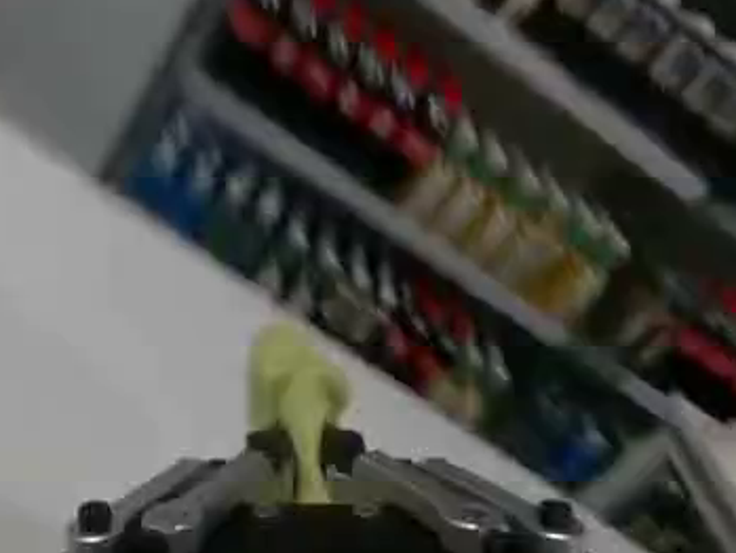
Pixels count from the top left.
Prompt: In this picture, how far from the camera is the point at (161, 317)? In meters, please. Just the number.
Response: 0.477

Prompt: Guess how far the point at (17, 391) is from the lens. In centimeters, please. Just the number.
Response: 34.4

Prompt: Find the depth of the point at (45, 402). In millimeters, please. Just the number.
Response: 350

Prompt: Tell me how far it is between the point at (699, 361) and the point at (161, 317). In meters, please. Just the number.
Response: 1.305

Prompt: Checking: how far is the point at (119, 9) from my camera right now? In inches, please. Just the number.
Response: 66.3

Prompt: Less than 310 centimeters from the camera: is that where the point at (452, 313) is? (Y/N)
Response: Y.

